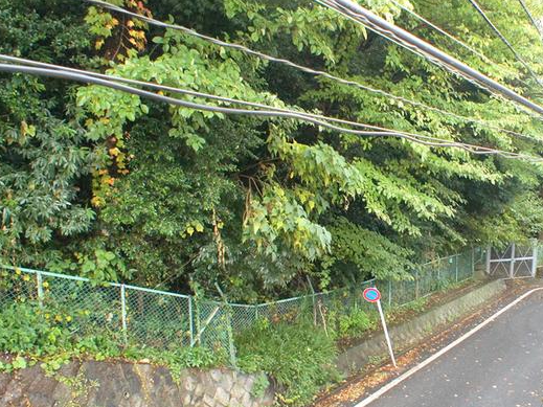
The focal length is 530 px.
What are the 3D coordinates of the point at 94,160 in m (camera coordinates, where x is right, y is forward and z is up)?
(-2.14, 7.13, 0.52)

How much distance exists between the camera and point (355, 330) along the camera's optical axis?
11.8m

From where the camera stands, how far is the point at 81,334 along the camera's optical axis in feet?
23.5

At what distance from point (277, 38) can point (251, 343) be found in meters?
5.29

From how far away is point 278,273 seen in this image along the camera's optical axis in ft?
28.8

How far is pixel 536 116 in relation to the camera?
33.2 feet

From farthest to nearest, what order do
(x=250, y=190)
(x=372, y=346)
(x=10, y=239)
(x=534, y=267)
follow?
(x=534, y=267) > (x=372, y=346) > (x=250, y=190) > (x=10, y=239)

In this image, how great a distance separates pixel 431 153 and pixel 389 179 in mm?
1397

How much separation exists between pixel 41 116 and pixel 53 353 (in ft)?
9.32

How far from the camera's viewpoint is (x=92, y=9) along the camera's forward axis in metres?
7.38

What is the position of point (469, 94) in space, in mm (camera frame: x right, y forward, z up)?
(4649, 11968, 2573)

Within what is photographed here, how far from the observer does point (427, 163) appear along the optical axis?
34.2 ft

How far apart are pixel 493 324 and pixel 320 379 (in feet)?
26.3

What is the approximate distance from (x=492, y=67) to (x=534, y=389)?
6.73 metres

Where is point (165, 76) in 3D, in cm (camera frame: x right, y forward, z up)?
(-111, 619, 138)

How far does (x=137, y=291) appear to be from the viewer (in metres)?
7.73

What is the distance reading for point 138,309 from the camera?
25.5ft

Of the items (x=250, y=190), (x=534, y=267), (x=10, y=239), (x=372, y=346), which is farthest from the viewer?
(x=534, y=267)

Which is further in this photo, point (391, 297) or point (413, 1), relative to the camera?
point (391, 297)

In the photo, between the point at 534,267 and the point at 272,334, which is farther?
the point at 534,267

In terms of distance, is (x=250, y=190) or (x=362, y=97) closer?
(x=250, y=190)

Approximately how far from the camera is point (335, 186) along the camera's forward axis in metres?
9.06

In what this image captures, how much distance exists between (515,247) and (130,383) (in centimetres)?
2032
